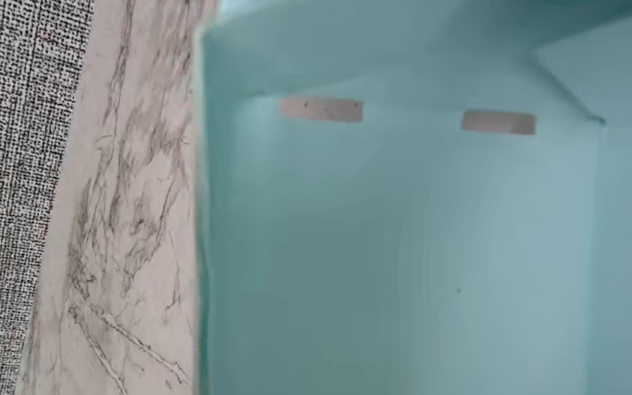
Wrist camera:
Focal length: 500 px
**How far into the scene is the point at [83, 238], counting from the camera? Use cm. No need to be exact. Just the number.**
36

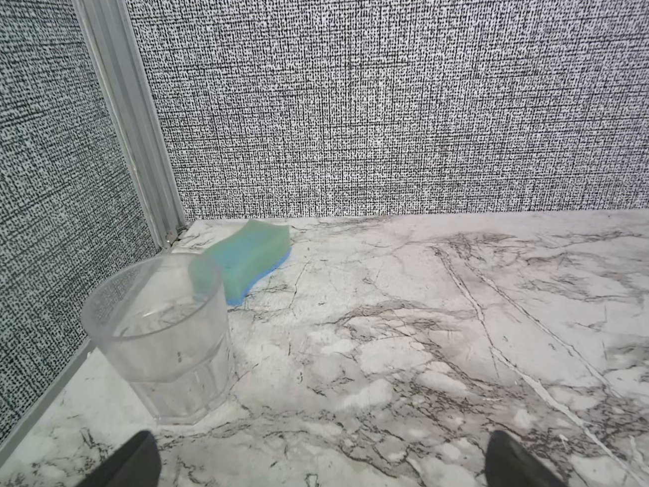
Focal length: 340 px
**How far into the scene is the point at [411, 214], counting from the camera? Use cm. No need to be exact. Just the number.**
52

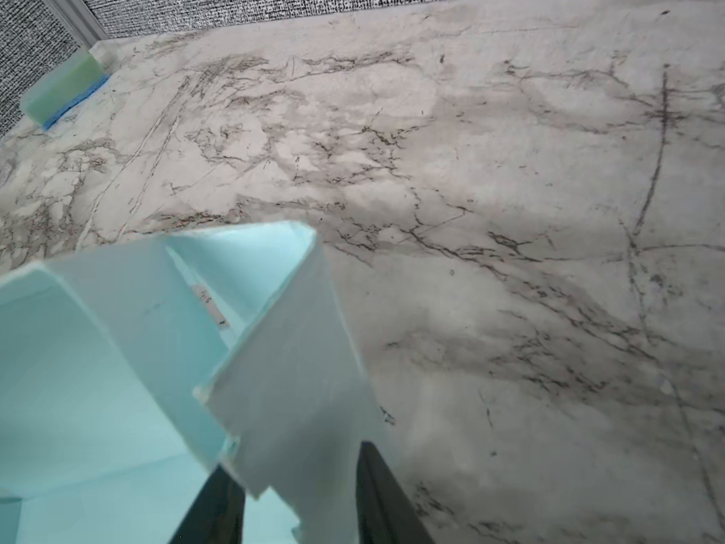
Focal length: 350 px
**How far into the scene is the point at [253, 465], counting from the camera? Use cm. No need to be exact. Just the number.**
7

